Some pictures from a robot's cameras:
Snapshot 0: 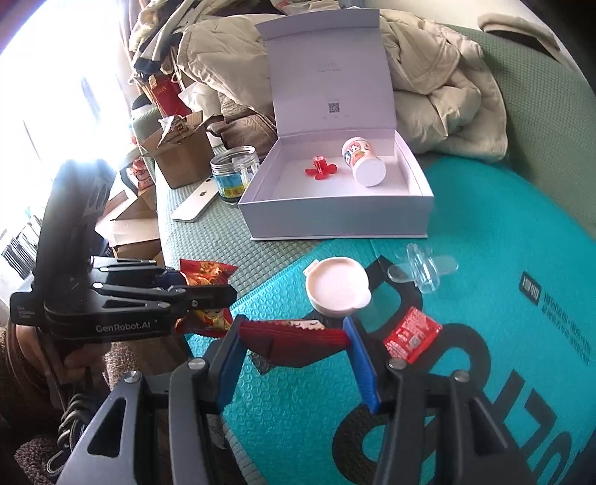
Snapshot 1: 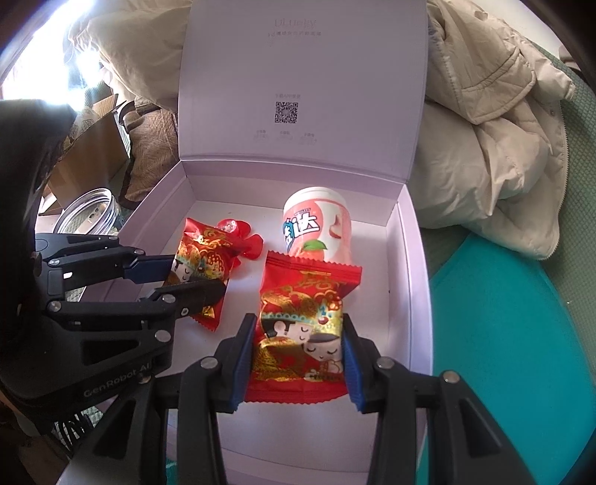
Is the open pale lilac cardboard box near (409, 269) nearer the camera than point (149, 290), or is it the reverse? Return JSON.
{"result": "open pale lilac cardboard box near (409, 269)"}
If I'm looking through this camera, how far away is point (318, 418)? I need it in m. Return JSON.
{"result_m": 0.122}
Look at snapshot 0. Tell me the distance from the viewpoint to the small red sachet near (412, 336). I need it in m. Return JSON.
{"result_m": 0.174}
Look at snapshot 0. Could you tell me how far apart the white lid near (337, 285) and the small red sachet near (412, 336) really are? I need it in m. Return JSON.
{"result_m": 0.084}
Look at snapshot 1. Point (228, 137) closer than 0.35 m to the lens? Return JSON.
{"result": true}
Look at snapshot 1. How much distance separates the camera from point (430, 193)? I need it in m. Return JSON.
{"result_m": 0.179}
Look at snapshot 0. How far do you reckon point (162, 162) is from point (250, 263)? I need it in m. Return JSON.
{"result_m": 0.349}
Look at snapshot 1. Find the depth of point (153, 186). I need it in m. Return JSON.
{"result_m": 0.244}
